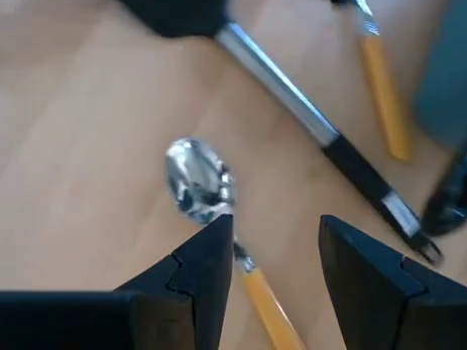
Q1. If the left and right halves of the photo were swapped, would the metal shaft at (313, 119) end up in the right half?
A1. No

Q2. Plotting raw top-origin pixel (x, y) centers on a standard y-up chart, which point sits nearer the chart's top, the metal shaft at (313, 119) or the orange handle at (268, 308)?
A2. The orange handle

